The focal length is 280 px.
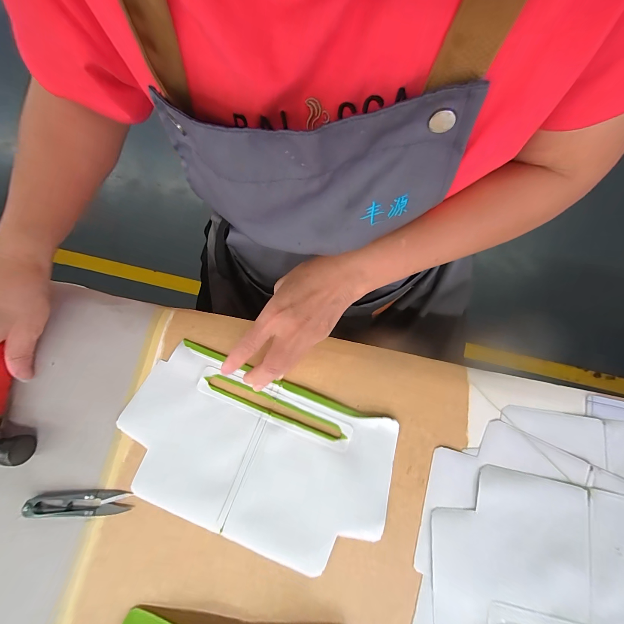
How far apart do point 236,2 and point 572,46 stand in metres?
0.18

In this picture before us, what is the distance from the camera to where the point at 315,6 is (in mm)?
143

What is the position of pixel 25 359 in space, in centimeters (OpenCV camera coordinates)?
(-31.1, 5.2, 30.2)

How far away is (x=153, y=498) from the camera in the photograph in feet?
0.95

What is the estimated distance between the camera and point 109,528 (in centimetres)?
28.4

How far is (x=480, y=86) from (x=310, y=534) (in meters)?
0.38

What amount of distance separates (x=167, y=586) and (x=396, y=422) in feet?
0.91

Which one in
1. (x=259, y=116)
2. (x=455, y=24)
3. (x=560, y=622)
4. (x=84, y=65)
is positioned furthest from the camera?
(x=560, y=622)

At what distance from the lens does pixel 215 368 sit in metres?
0.32

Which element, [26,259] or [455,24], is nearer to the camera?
[455,24]

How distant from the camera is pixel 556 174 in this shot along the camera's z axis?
231 mm

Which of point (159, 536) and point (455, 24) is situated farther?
point (159, 536)

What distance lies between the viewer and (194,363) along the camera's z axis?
31.7cm

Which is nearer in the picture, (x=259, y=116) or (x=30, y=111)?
(x=259, y=116)

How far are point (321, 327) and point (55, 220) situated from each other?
1.008 ft

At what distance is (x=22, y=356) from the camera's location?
29.9 centimetres

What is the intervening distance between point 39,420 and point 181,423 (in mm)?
155

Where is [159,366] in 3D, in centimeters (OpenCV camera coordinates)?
(-17.4, 6.2, 31.7)

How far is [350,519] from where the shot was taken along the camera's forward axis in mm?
290

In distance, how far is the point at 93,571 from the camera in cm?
27.5

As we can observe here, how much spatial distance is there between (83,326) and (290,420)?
0.840 feet

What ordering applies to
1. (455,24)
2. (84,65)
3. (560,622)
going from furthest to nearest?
(560,622), (84,65), (455,24)

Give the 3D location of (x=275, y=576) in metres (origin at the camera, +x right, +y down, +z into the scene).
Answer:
(-0.037, 0.266, 0.280)
